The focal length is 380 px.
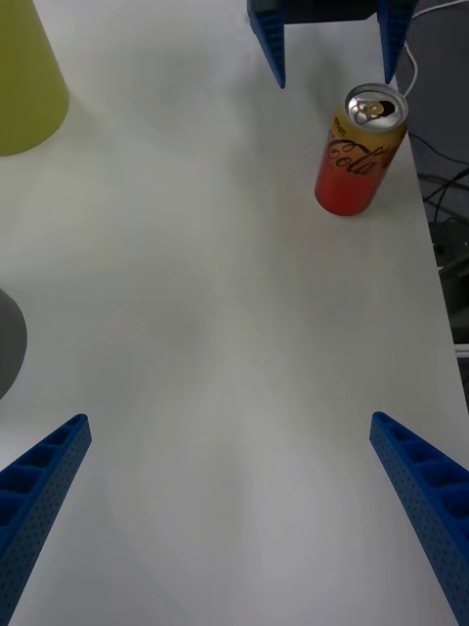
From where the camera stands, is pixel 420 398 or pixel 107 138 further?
pixel 107 138

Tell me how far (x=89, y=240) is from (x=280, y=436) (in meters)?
0.289

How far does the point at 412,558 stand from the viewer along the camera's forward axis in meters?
0.309

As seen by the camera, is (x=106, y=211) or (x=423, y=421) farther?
(x=106, y=211)

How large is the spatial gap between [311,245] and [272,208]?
0.061 m

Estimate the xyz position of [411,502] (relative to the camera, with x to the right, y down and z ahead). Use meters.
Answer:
(0.057, 0.059, 0.121)

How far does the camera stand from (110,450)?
1.157 feet

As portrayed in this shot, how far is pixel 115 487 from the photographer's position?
34.1 cm

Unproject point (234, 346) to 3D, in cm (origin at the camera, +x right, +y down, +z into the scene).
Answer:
(0.2, 3.1, 37.3)

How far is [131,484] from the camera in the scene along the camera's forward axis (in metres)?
0.341

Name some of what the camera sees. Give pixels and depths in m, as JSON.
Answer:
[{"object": "can", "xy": [361, 153], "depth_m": 0.323}]

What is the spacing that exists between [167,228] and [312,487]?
295mm

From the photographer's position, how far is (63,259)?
1.368 ft

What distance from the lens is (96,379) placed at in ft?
1.223

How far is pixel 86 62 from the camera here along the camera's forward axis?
509mm

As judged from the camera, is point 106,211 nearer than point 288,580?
No

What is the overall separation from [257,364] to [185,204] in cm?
19.7

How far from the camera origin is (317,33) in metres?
0.501
